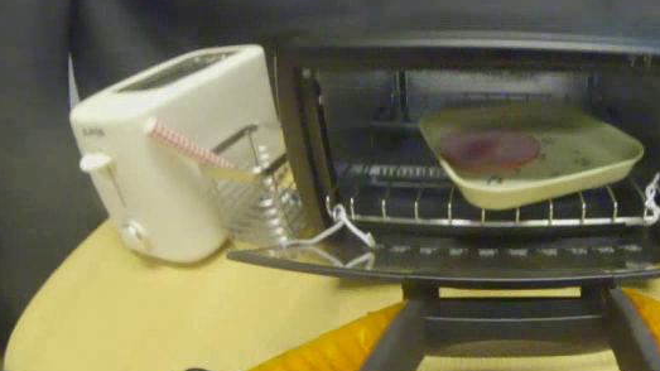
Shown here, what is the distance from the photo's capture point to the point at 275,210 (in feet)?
1.165

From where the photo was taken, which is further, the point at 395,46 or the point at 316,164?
the point at 316,164

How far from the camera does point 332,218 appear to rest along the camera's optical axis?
1.072 ft

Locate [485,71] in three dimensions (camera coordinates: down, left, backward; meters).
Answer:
(-0.072, -0.084, -0.203)

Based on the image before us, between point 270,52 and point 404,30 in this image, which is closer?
point 404,30

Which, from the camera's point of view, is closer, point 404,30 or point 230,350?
point 404,30

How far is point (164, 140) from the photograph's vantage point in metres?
0.305

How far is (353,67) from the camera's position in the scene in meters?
0.232

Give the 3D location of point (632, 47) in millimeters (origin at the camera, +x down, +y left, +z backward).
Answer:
(-86, -162, -163)

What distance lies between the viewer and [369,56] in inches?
8.82

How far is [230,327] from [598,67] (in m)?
0.338

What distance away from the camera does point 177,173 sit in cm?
33.3

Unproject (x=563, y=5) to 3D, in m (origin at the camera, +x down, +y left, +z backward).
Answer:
(-0.262, -0.282, -0.400)

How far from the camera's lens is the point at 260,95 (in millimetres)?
442

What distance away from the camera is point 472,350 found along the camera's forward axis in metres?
0.139

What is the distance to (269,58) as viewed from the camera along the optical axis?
0.580m

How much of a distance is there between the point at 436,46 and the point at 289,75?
0.324 ft

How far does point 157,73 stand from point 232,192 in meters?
0.171

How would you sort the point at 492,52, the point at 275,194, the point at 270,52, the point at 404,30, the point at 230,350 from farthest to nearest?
1. the point at 270,52
2. the point at 275,194
3. the point at 230,350
4. the point at 404,30
5. the point at 492,52

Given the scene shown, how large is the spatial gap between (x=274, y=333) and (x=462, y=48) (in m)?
0.263

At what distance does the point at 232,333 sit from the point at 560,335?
253 millimetres

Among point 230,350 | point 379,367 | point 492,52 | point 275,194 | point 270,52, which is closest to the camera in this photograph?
point 379,367

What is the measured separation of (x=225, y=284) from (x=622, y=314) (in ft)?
1.050
